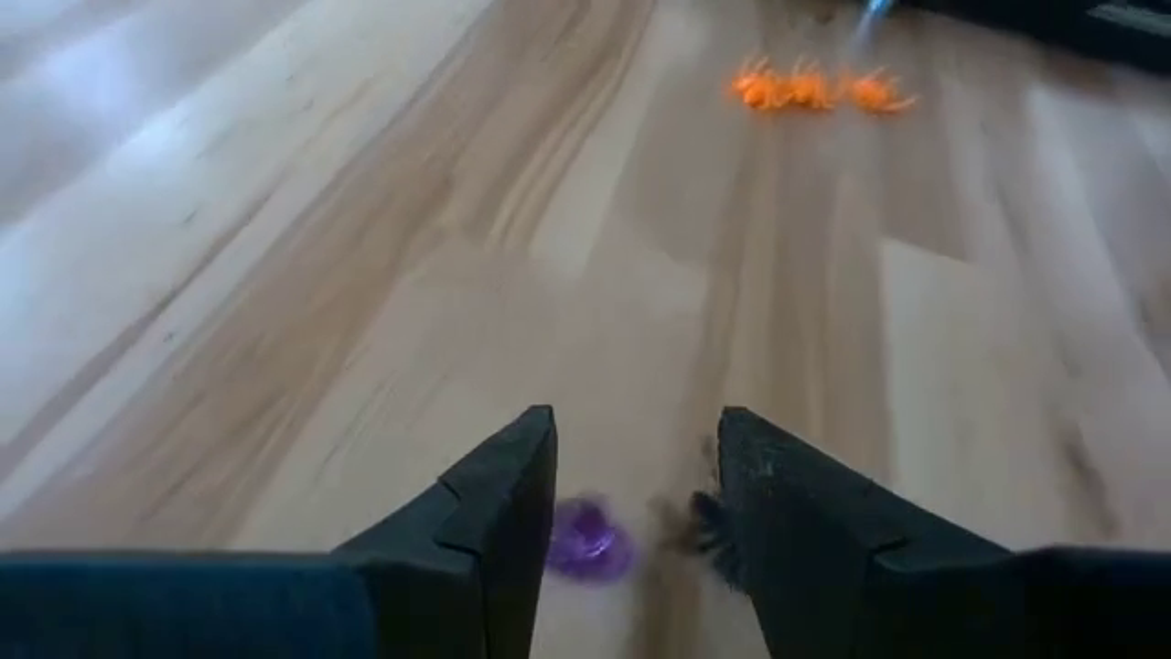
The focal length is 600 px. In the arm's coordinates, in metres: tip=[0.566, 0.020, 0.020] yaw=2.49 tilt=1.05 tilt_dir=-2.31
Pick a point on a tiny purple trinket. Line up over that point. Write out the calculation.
Tiny purple trinket: at (590, 539)
Spot straight below the gripper: (619, 493)
Gap right in the picture: about -0.006 m
Gap up in the picture: about -0.011 m
Picture right, in the arm's axes = (cos(yaw), sin(yaw)) = (cos(2.49), sin(2.49)) = (-0.795, 0.606)
Picture up, in the arm's axes = (-sin(yaw), cos(yaw)) = (-0.606, -0.795)
Move = gap right * picture right + gap up * picture up = -0.006 * (-0.795, 0.606) + (-0.011) * (-0.606, -0.795) = (0.011, 0.005) m
New position = tip + move = (0.566, 0.020) + (0.011, 0.005) = (0.577, 0.025) m
Length of the move = sqrt(0.011^2 + 0.005^2) = 0.012 m
Already lined up (within 0.02 m)? 0.012 < 0.02, so yes
